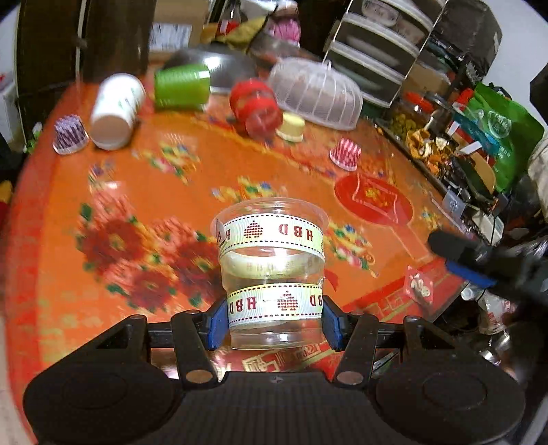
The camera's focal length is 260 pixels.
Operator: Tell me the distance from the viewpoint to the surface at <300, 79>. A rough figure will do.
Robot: 0.41m
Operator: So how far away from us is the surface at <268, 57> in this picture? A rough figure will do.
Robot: 0.60m
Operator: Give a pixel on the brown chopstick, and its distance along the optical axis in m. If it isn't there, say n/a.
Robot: n/a
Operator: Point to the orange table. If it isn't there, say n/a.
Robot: <143, 212>
